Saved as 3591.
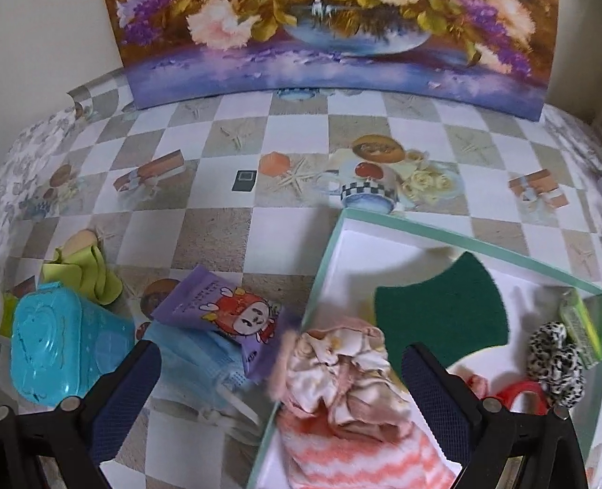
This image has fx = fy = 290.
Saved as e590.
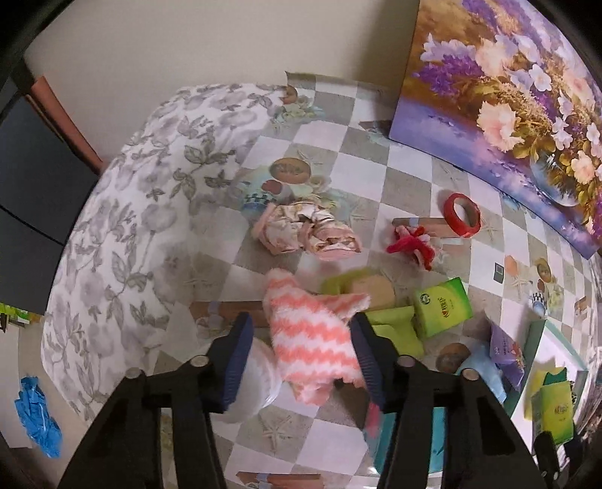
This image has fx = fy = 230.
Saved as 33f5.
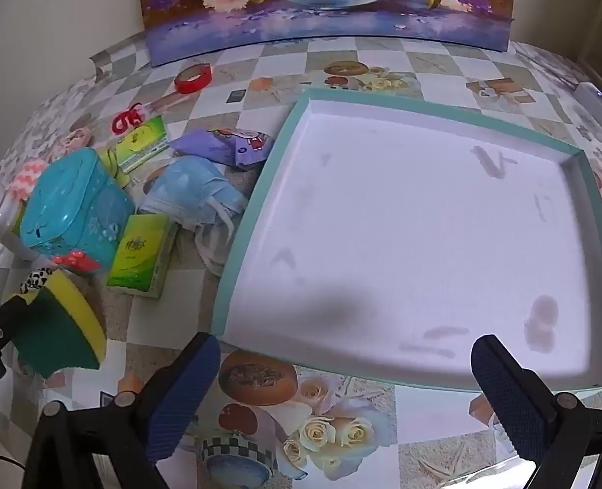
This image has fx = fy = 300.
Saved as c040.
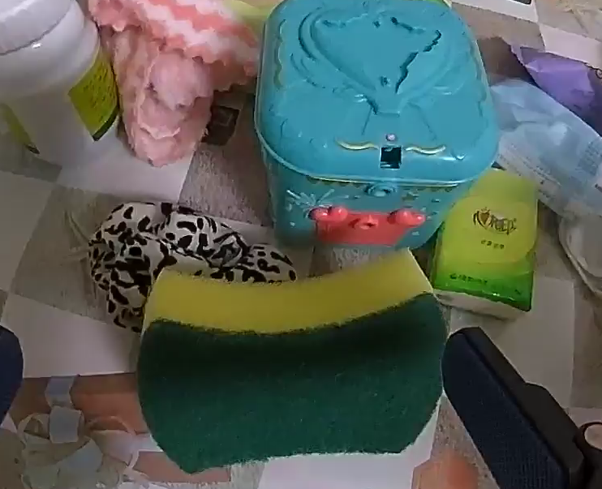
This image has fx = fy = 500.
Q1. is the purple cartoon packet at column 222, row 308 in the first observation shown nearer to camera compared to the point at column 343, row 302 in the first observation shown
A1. yep

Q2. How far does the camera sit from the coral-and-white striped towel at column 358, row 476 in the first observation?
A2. 0.113 m

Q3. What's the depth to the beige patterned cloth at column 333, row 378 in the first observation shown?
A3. 0.149 m

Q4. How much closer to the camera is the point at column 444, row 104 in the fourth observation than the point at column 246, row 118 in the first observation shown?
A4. 0.152 m

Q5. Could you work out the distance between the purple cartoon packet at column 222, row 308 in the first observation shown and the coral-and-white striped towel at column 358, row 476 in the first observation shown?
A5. 0.133 m

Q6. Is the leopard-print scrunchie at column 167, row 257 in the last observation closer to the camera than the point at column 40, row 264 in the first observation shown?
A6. yep

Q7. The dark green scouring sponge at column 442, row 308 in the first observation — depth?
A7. 0.170 m

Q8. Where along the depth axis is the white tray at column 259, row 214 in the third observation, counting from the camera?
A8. 0.215 m

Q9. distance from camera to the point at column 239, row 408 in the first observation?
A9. 0.161 m

